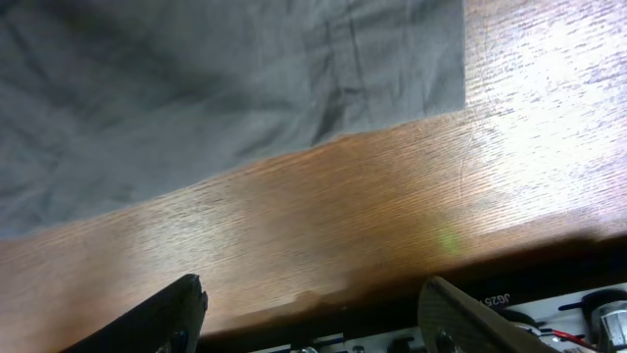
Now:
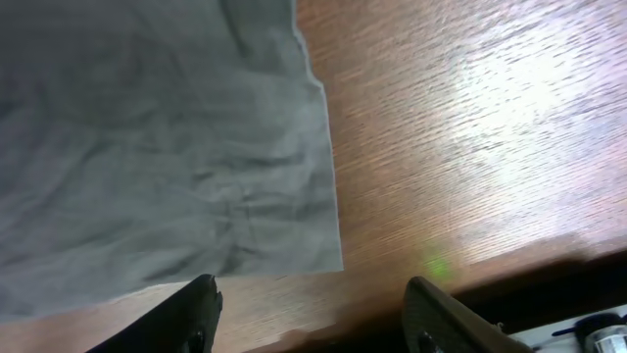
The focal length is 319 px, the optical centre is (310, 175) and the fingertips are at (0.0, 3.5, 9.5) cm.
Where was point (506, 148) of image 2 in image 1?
[517, 115]
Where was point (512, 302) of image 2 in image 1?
[520, 277]
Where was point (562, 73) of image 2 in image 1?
[575, 40]
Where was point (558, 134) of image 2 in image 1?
[570, 103]
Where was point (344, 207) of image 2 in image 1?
[361, 165]
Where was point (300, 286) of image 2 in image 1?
[315, 246]
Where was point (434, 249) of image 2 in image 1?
[445, 216]
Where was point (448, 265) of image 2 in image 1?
[458, 234]
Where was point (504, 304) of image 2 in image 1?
[510, 278]
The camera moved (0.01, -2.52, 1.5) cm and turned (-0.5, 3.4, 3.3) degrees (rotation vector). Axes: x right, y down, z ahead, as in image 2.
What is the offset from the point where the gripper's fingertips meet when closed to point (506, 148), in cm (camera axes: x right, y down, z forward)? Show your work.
In image 1: (517, 115)
Lens distortion: small
Corrected for the turn = (517, 115) rotated by (0.5, -3.4, -3.3) degrees = (488, 103)
Shift in y = 103 - 148 = -45 px
Pixels from centre = 103 - 175 = -72 px
Depth = (focal length * move down - pixels from centre * move ahead) / shift = (319 * (-2.52) - (-72) * 1.5) / (-45) = (-803.88 - (-108)) / (-45) = -695.88 / (-45) = 15.5 cm
Right of the camera = (x - centre x) * depth / focal length = (506 - 310) * 15.5 / 319 = 9.5 cm
Down from the camera = (y - centre y) * depth / focal length = (148 - 175) * 15.5 / 319 = -1.3 cm
Offset = (right, down, depth) - fingertips = (9.5, -1.3, 15.5) - (0.0, 3.5, 9.5) = (9.5, -4.8, 6.0) cm
Between the fingers? no
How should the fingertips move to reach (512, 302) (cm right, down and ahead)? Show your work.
In image 1: (520, 277)
Lens distortion: small
Corrected for the turn = (520, 277) rotated by (0.5, -3.4, -3.3) degrees = (499, 259)
Shift in y = 259 - 302 = -43 px
Pixels from centre = 259 - 175 = 84 px
Depth = (focal length * move down - pixels from centre * move ahead) / shift = (319 * (-2.52) - 84 * 1.5) / (-43) = (-803.88 - 126) / (-43) = -929.88 / (-43) = 21.6 cm
Right of the camera: about 13.9 cm
Down from the camera: about 8.7 cm
Offset = (right, down, depth) - fingertips = (13.9, 8.7, 21.6) - (0.0, 3.5, 9.5) = (13.9, 5.2, 12.1) cm
Between the fingers? no
